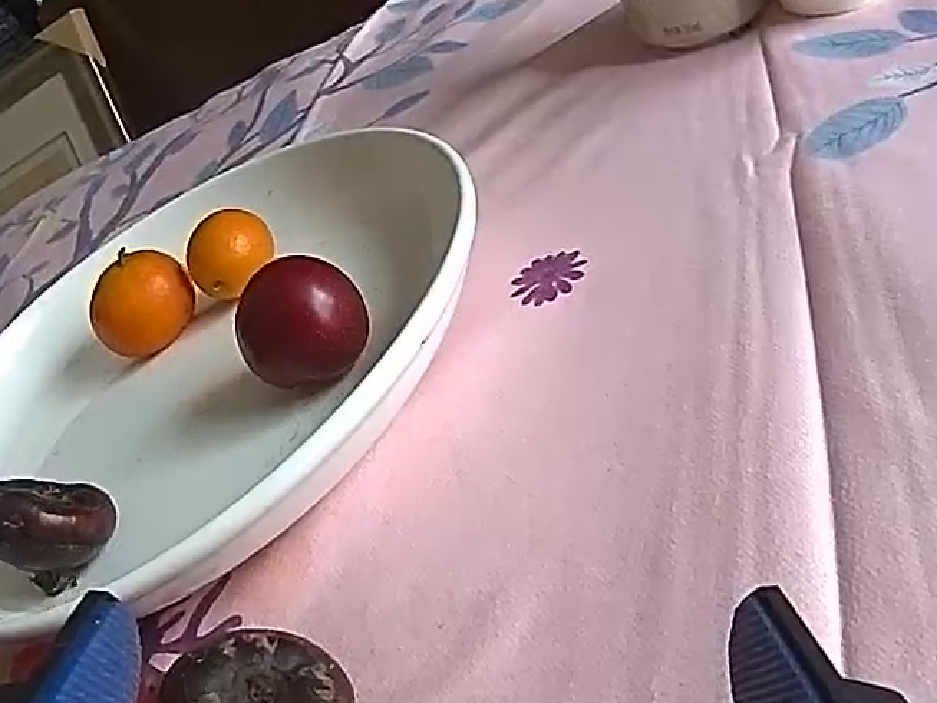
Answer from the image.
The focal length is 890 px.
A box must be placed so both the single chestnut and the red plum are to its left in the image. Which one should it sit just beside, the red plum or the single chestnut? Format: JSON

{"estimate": "the red plum"}

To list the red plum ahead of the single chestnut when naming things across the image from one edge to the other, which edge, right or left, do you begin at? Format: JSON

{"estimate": "right"}

